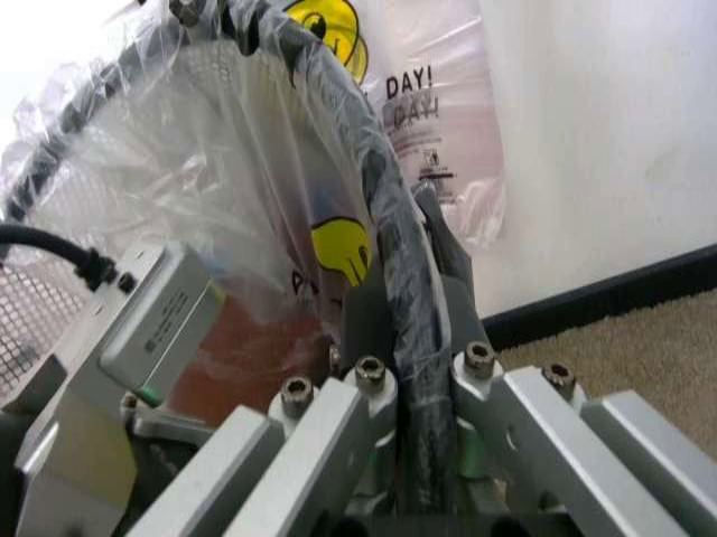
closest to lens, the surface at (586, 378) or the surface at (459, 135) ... The surface at (459, 135)
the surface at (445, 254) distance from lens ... 12.3 centimetres
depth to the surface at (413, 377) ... 8.9 centimetres
